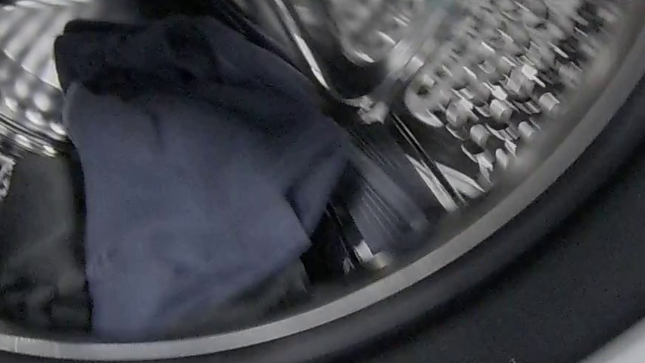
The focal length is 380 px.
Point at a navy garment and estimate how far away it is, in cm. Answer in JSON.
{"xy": [213, 160], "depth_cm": 16.4}
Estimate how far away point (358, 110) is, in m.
0.35
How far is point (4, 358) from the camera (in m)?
0.11
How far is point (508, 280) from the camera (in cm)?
14.8
